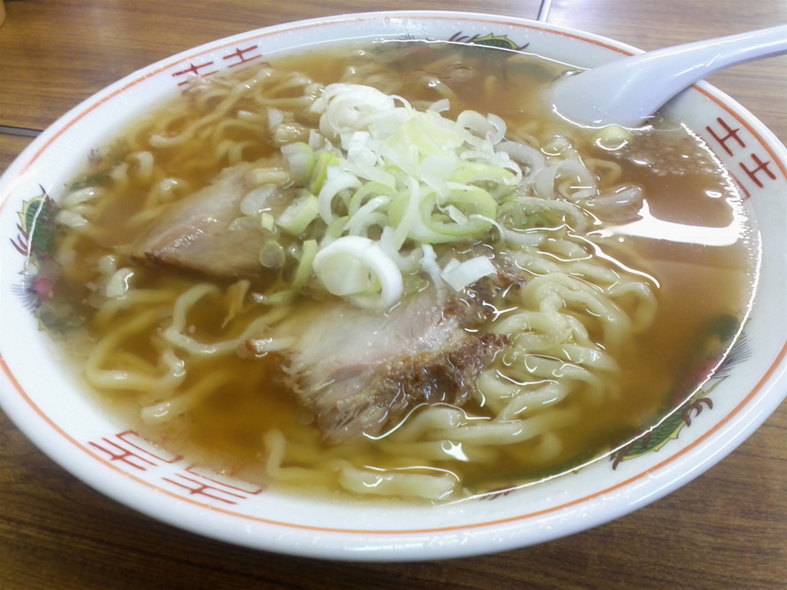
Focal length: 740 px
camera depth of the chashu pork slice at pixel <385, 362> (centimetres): 18
